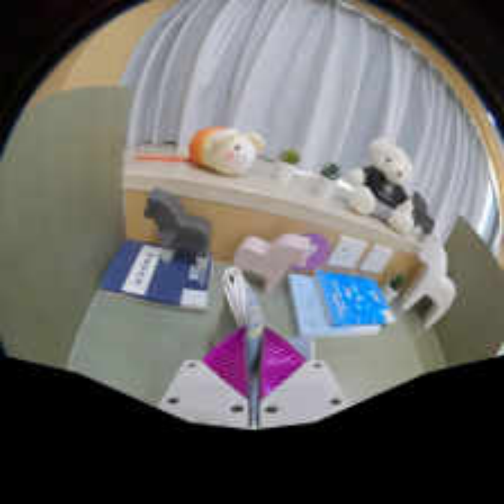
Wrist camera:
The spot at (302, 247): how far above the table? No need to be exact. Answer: Its height is 15 centimetres.
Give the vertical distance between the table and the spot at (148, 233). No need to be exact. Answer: Its height is 5 centimetres.
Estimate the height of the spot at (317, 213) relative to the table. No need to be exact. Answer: Its height is 19 centimetres.
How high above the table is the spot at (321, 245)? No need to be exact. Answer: It's 11 centimetres up.
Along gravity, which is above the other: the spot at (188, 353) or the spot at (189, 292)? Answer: It's the spot at (189, 292).
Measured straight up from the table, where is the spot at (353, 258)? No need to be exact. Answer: It's 10 centimetres up.
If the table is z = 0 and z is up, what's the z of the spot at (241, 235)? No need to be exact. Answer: It's 9 centimetres up.
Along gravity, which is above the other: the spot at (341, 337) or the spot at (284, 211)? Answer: It's the spot at (284, 211).
